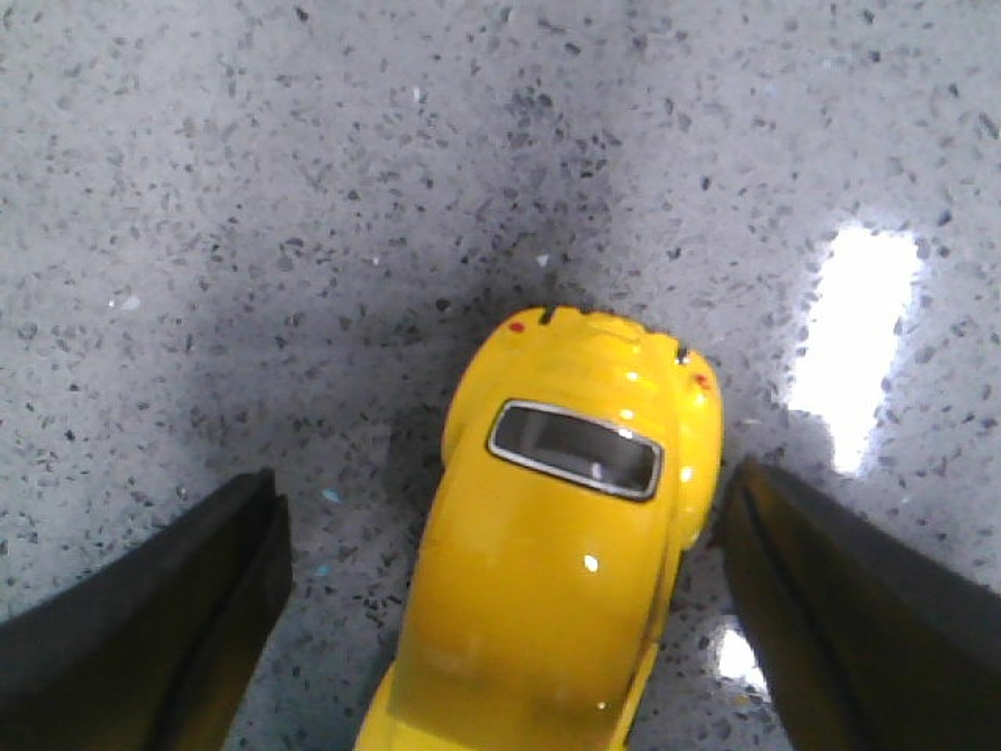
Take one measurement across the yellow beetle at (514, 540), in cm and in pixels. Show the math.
Actual size ≈ 3.9 cm
Edge pixels: (429, 517), (673, 585)
Apparent size = √((673 - 429)² + (585 - 517)²) = 253 px
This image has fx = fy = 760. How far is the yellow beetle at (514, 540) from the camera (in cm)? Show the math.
Distance = focal length × actual size / apparent size = 760 × 3.9 / 253 = 11.7 cm
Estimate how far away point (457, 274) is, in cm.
15.0
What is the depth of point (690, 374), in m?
0.127
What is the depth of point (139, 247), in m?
0.163
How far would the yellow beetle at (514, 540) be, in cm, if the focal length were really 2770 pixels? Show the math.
Distance = focal length × actual size / apparent size = 2770 × 3.9 / 253 = 42.7 cm
